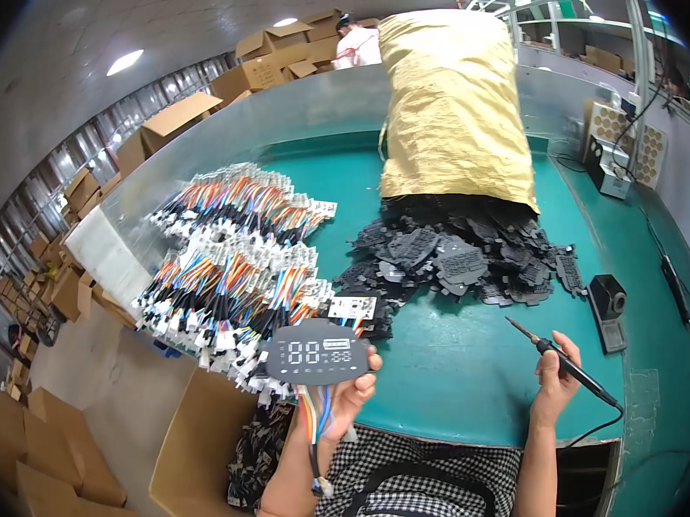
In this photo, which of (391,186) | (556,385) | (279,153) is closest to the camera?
(556,385)

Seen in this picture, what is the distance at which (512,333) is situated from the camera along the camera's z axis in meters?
0.373

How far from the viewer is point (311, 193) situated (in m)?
1.192

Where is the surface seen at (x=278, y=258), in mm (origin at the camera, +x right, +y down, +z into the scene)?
(-128, 0, 504)

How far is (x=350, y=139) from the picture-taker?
1154mm

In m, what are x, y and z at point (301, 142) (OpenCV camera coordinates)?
(-0.204, -0.545, 1.155)

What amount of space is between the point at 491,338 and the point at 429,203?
32.2cm

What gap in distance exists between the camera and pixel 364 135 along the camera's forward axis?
1.161 m

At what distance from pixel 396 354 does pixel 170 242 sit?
0.819m

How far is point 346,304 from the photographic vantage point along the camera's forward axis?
42.6cm

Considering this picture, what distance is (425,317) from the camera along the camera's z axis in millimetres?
447

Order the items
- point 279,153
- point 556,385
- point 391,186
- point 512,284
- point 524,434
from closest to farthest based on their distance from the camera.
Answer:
point 556,385 < point 524,434 < point 512,284 < point 391,186 < point 279,153

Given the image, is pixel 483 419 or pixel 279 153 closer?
pixel 483 419

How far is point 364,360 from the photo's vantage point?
0.265 meters

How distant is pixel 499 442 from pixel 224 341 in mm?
465

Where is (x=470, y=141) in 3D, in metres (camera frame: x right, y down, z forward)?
(0.252, -0.238, 0.455)

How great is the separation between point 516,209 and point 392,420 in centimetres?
53.9

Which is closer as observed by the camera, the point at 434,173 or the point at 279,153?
the point at 434,173

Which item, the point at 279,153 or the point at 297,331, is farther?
the point at 279,153

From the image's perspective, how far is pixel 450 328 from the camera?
420 mm

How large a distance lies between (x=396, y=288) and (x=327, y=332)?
0.256 meters

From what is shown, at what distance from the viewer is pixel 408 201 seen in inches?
23.16

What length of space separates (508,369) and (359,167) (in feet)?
3.451
